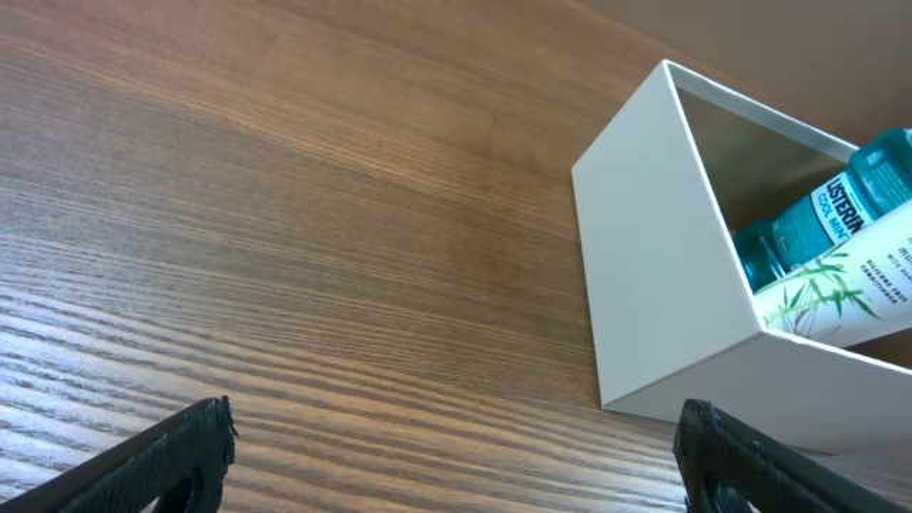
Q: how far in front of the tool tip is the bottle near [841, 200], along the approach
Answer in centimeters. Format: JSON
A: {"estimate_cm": 21.3}
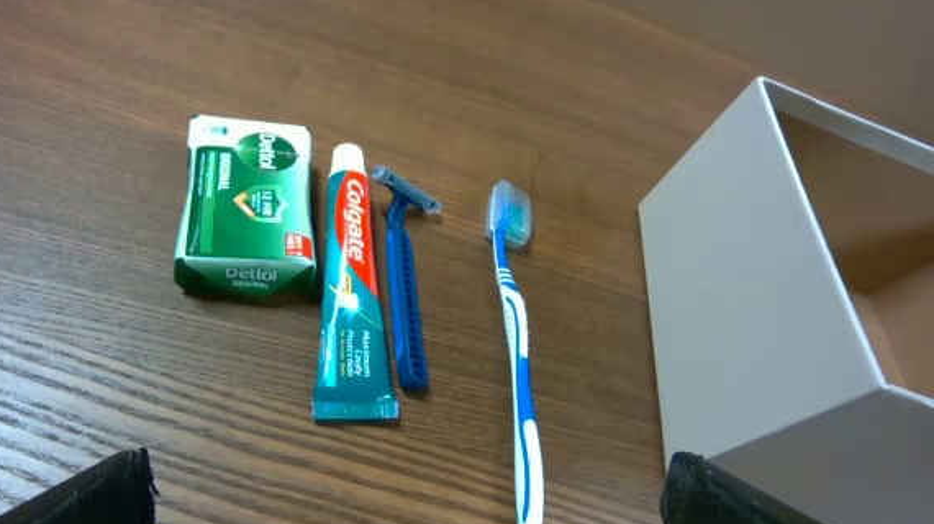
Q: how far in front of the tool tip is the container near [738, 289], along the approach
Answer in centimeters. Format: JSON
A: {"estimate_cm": 13.7}
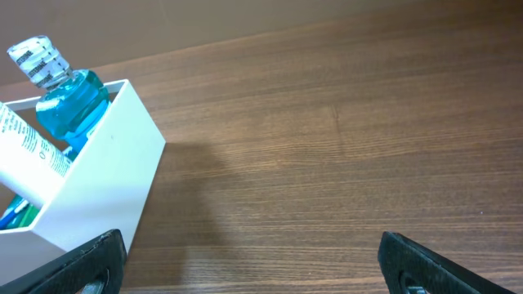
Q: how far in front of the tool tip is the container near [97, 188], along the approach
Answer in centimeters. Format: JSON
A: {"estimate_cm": 12.0}
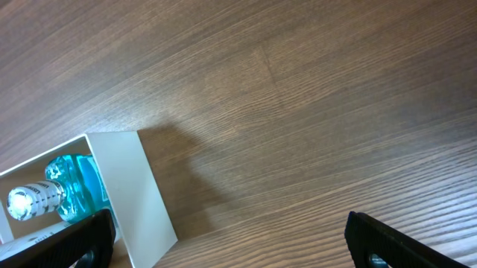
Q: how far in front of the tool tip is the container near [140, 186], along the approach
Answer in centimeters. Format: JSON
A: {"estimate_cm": 20.3}
